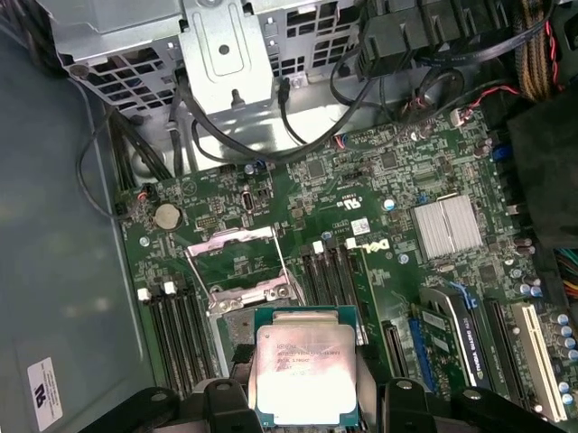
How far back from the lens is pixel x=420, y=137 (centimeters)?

28.7 centimeters

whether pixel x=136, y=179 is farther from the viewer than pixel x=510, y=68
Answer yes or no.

yes

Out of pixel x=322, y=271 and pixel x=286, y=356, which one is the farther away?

pixel x=322, y=271

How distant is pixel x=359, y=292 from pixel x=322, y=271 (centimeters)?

3.2 centimeters

